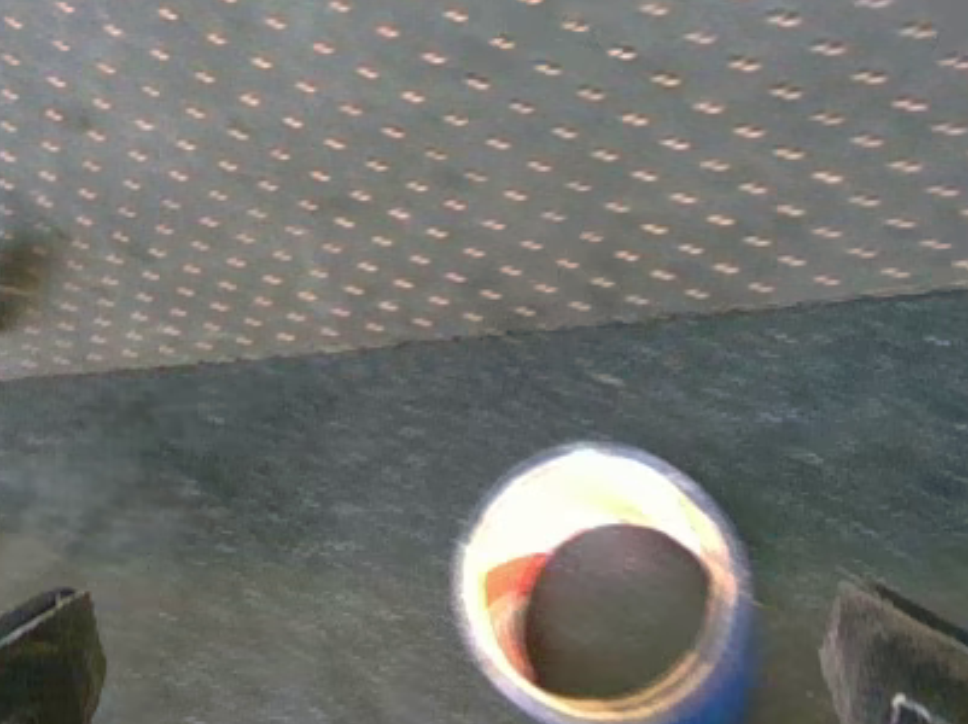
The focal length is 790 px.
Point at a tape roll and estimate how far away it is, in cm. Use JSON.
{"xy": [582, 486], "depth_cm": 28.6}
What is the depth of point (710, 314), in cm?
34.8
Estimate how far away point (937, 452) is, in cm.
28.0
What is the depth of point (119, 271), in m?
0.40
